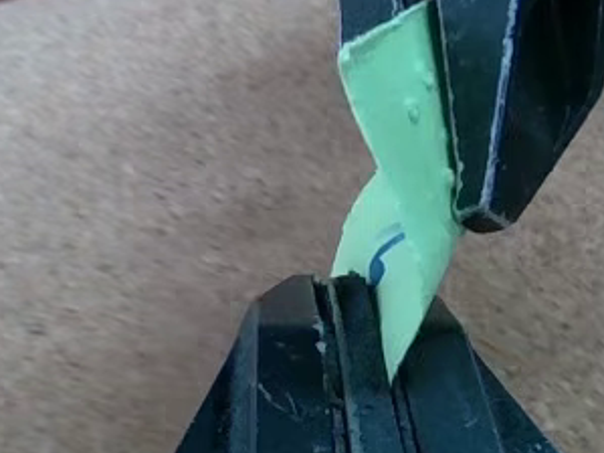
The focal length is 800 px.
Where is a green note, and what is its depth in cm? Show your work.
Pixel: (405, 215)
Opposite edges: (393, 375), (403, 13)
Apparent span = sqrt((403 - 393)**2 + (375 - 13)**2) = 362 px
Actual span ~ 3.2 cm
Distance = focal length * actual span / apparent span = 800 * 3.2 / 362 = 7.1 cm
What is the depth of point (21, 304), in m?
0.178
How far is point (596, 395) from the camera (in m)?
0.133
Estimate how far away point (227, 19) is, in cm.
23.6
